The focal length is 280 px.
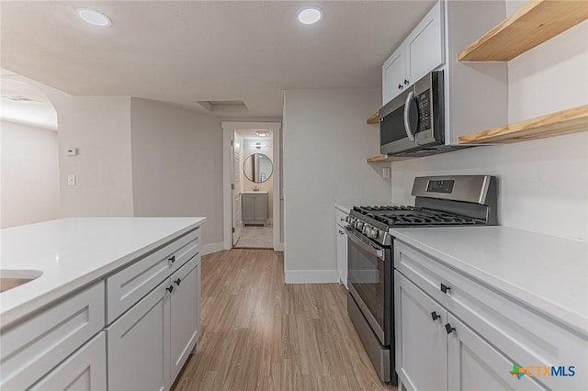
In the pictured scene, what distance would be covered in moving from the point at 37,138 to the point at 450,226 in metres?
8.30

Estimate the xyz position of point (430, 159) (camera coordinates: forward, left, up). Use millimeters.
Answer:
(2217, -1074, 286)

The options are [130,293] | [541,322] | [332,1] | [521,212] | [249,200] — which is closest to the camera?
[541,322]

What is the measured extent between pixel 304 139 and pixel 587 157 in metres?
2.45

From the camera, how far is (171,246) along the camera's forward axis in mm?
1464

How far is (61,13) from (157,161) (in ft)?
7.41

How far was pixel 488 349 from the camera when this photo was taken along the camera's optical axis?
2.74 feet

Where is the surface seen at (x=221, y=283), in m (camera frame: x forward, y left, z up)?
(3.26, 0.84, -1.02)

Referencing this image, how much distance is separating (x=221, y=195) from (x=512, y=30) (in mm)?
4243

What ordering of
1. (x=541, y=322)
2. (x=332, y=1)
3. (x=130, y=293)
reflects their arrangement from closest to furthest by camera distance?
(x=541, y=322) → (x=130, y=293) → (x=332, y=1)

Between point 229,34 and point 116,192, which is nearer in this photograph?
point 229,34

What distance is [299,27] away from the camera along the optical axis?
1.93m

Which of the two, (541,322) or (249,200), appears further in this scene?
(249,200)

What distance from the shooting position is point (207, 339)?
2088 mm

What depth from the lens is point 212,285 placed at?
10.4ft

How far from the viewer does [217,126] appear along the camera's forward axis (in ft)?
15.4

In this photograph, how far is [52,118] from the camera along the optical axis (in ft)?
17.8

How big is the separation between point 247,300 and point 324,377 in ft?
4.19

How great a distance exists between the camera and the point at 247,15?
1790 millimetres

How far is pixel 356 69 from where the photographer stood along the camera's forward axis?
104 inches

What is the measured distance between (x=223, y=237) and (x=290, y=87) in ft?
9.11

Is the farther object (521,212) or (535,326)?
(521,212)

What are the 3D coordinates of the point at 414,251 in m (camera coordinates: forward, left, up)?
(1.29, -0.55, -0.26)
